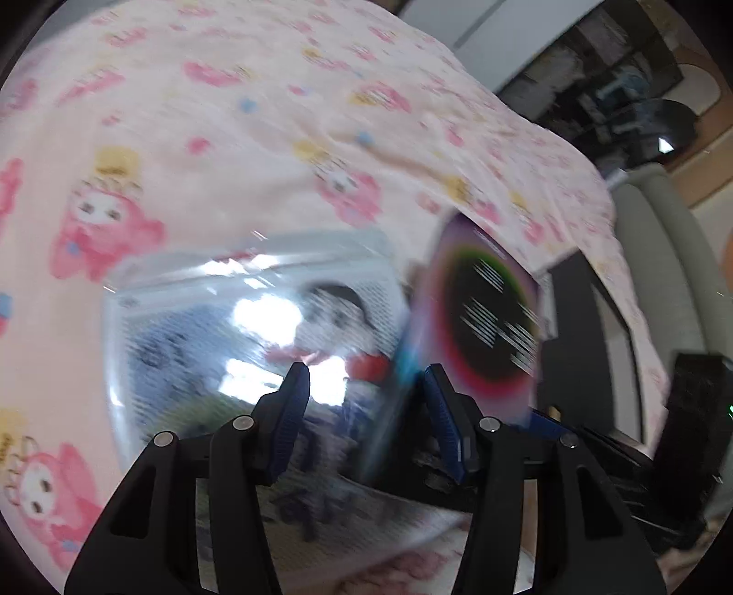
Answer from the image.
### Out of point 282,165 and point 312,500, which is closer in? Format: JSON
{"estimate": "point 312,500"}

### is point 494,449 behind point 190,417 depth-wise
Format: JSON
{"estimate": false}

### How far back from the lens is point 570,324? Use millimeters. Format: JSON
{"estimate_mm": 262}

